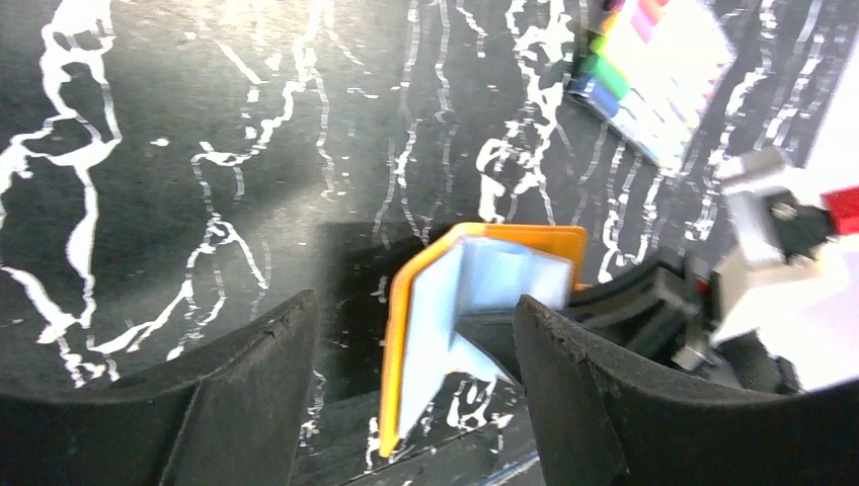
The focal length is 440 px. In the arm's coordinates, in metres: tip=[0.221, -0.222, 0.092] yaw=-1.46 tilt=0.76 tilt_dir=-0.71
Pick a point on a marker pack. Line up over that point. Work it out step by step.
Marker pack: pixel (657, 60)
Going straight down, the gripper lands at: (324, 233)
Error right in the picture ≈ 0.228 m
Error up in the picture ≈ 0.078 m
Picture right, in the arm's axes = (cos(yaw), sin(yaw)) = (cos(-1.46), sin(-1.46)) = (0.111, -0.994)
Picture up, in the arm's axes = (-sin(yaw), cos(yaw)) = (0.994, 0.111)
Move = error right × picture right + error up × picture up = 0.228 × (0.111, -0.994) + 0.078 × (0.994, 0.111) = (0.103, -0.218) m
Goal = tip + move = (0.221, -0.222) + (0.103, -0.218) = (0.324, -0.440) m
Length of the move = √(0.103² + (-0.218)²) = 0.241 m
Lined up before the move (within 0.02 m)? 0.241 ≥ 0.02, so no
